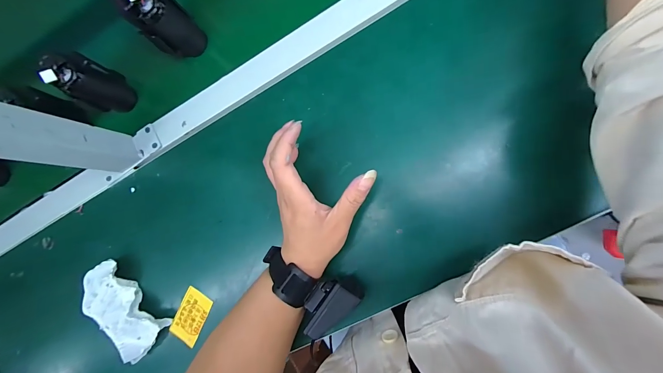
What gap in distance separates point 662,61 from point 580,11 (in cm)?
15.8

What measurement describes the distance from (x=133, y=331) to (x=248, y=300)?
0.193 m

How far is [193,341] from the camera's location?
373mm

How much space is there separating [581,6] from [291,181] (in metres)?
0.325

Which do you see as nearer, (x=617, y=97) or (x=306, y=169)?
(x=617, y=97)

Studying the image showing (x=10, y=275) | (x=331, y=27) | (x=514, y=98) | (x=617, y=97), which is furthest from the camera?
(x=10, y=275)

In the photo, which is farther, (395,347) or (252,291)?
(252,291)

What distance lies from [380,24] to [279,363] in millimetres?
395

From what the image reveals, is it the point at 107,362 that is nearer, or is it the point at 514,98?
the point at 514,98

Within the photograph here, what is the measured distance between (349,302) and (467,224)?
159 mm

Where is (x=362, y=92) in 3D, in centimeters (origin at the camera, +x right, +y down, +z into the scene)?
(3.6, -10.9, 34.3)

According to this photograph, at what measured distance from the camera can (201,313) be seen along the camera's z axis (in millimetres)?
374

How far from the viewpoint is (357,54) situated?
344 mm

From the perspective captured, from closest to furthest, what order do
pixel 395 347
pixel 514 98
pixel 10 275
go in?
pixel 395 347 < pixel 514 98 < pixel 10 275

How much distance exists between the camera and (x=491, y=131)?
0.323 metres

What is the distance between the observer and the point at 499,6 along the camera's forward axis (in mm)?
318

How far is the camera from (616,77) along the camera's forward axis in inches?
7.57

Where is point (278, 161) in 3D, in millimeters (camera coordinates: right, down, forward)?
(-46, -22, 259)

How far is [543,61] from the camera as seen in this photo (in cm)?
29.5

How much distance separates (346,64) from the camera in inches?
13.68

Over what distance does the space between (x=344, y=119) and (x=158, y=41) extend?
0.816ft

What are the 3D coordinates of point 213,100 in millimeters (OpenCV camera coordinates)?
(-152, -110, 380)

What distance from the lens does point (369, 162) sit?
0.345m
